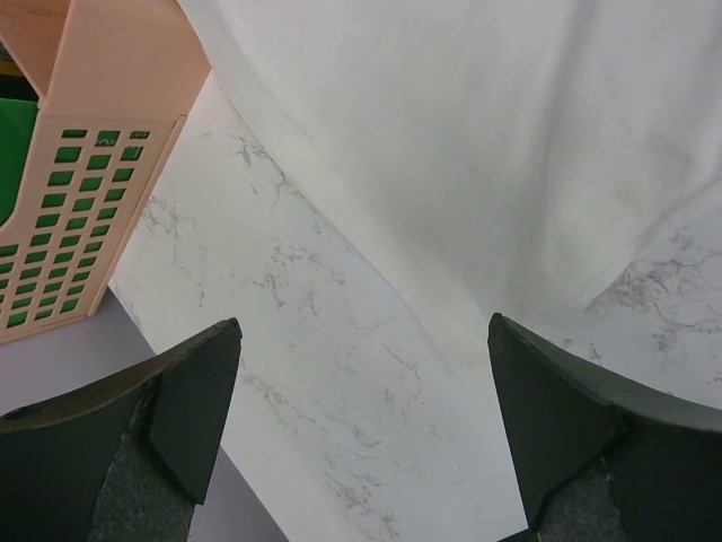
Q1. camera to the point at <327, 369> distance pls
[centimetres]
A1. 29.2

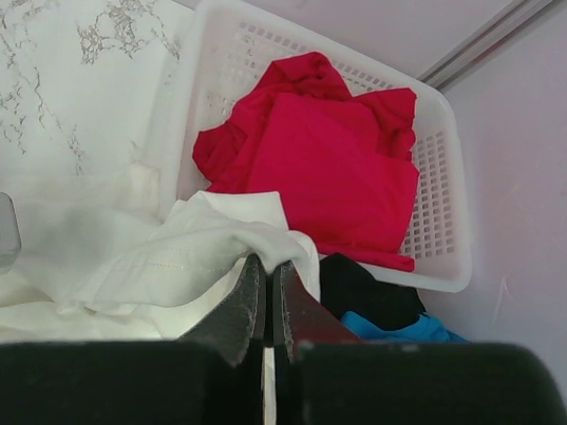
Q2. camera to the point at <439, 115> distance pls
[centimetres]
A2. 53.1

